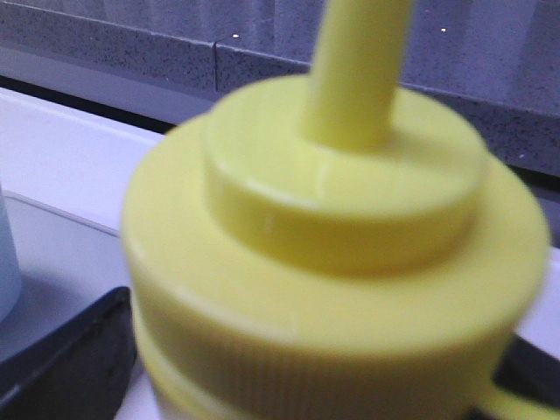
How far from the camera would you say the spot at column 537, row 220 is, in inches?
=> 2.4
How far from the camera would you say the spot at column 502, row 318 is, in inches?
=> 2.0
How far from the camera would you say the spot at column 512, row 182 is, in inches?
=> 2.6
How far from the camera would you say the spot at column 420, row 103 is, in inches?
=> 2.6
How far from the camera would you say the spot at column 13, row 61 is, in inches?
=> 18.5
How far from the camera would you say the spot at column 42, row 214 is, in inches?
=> 10.0
